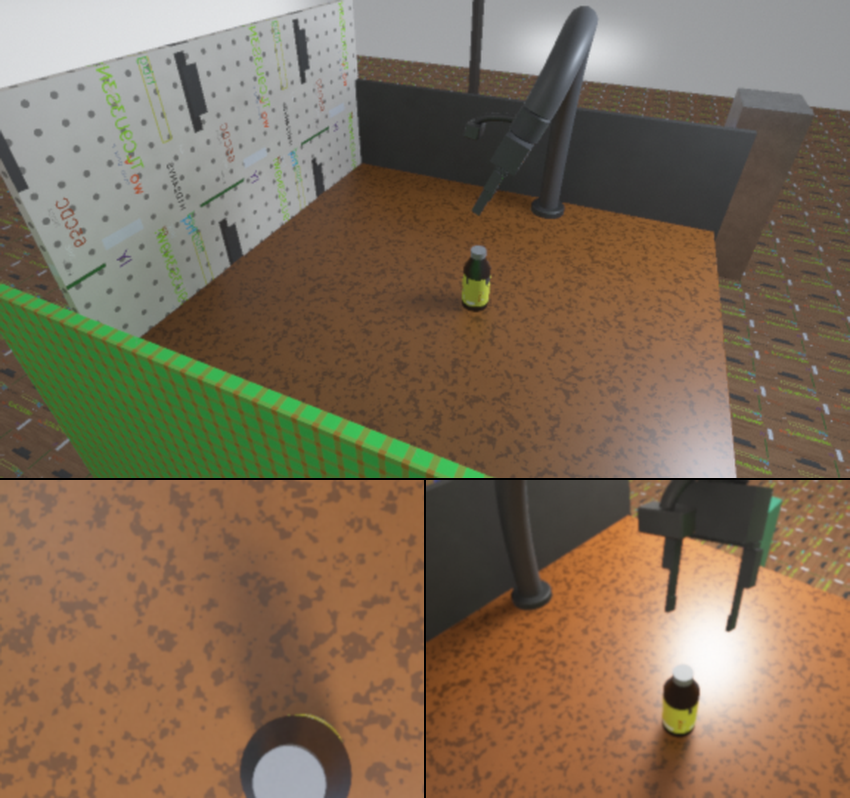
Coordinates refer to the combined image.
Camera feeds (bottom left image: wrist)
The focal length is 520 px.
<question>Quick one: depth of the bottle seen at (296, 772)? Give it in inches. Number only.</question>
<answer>8.5</answer>
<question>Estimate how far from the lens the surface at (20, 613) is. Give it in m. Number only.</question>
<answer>0.408</answer>
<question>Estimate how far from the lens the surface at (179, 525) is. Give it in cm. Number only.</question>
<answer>39.0</answer>
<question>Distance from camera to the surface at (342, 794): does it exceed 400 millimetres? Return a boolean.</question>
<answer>False</answer>
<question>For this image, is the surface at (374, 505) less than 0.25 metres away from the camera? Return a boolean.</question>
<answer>False</answer>
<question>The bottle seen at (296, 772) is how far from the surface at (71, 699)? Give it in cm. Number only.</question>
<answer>22.2</answer>
